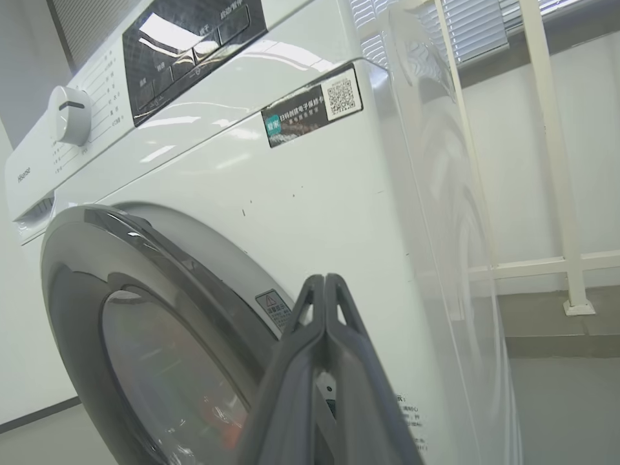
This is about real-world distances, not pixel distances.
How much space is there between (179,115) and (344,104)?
12.8 cm

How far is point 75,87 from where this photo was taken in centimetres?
30.4

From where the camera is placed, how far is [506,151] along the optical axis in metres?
0.753

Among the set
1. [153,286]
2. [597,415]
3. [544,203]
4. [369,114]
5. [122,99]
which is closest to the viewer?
[369,114]

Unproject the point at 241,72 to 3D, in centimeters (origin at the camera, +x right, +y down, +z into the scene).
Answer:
(-4.1, -9.6, 18.8)

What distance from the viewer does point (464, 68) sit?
754 millimetres

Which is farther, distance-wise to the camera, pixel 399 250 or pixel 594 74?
pixel 594 74

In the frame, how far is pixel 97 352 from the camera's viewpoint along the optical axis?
0.406 meters

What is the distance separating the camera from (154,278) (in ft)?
0.690

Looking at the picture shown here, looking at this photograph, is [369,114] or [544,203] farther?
[544,203]

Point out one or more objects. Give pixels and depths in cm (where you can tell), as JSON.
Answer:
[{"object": "clothes", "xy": [230, 432]}, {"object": "QR sticker", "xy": [311, 106], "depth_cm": 16.9}, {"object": "white railing", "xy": [553, 162], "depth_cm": 68.7}, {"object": "dial", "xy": [70, 115], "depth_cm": 29.0}, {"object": "washing machine door", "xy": [89, 258], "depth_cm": 25.5}]

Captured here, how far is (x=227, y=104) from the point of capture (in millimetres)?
198

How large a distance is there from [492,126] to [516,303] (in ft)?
1.642

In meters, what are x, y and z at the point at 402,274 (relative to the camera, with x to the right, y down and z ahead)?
(0.049, 0.023, 0.167)

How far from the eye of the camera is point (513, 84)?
28.24 inches

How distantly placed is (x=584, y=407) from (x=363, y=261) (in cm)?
76.1

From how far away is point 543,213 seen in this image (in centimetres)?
74.9

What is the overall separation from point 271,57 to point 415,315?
0.164 metres
